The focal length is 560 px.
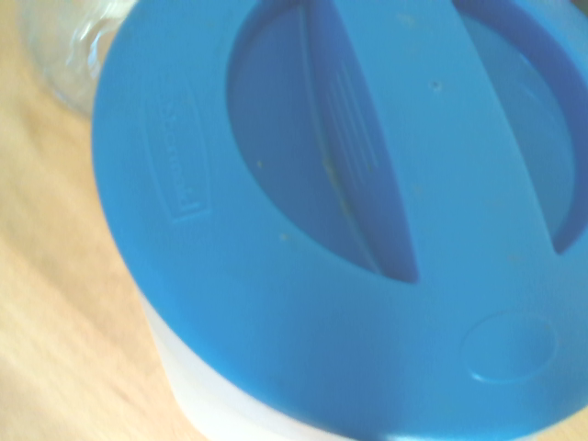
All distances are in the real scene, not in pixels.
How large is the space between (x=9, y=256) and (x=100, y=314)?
0.069 metres

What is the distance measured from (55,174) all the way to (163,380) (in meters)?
0.161

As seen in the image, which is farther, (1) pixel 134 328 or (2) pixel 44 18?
(1) pixel 134 328

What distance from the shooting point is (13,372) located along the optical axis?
36.9cm

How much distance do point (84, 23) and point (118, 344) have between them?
0.696 feet

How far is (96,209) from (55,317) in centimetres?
7.7

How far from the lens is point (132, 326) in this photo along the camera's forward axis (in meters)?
0.389

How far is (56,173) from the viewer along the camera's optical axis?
36.2 cm

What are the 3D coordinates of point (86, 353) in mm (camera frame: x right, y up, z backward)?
(-142, -94, -382)

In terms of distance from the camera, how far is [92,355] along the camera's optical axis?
0.383 meters

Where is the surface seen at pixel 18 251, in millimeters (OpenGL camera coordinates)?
(-178, -23, -362)

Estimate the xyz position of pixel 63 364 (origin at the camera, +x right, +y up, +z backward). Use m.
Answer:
(-0.156, -0.100, -0.378)

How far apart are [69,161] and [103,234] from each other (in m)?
0.053

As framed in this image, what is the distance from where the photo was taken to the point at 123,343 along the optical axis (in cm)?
38.9

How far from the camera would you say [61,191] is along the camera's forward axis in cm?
36.4

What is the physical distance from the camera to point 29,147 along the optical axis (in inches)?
13.98

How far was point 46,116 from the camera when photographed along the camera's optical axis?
0.355m

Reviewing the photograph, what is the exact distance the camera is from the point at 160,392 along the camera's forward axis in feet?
1.312

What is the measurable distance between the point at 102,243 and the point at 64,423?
0.125m
